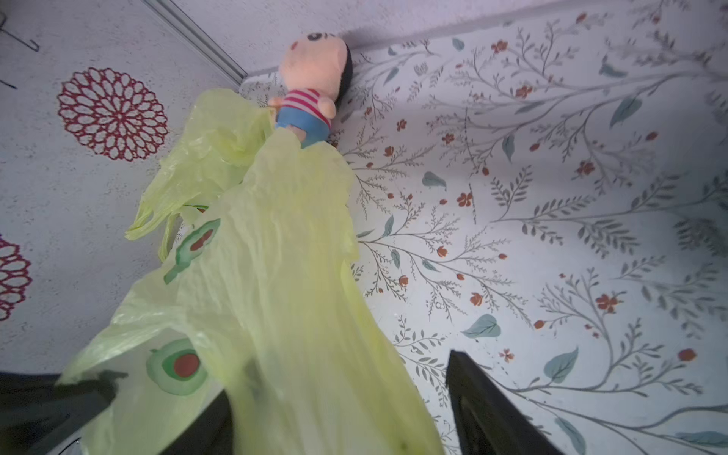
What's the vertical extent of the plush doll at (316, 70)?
4 in

